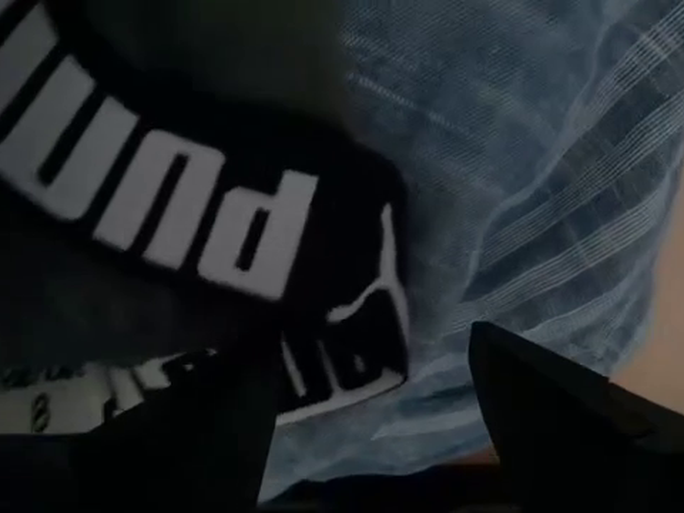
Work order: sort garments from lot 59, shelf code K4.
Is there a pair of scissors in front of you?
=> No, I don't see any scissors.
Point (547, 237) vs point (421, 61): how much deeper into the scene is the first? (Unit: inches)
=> It's 1.4 inches deeper.
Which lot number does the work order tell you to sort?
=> The work order says lot 59.
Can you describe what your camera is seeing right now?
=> A dark fabric item with bold white letters and a white leaping-cat logo lies on bluish, striped fabric. Two dark gripper fingers reach in from the bottom of the view, and a tan surface shows at the right edge.
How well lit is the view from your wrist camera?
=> Dim and quite dark.
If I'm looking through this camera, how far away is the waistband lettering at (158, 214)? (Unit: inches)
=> 3.6 inches from the camera.
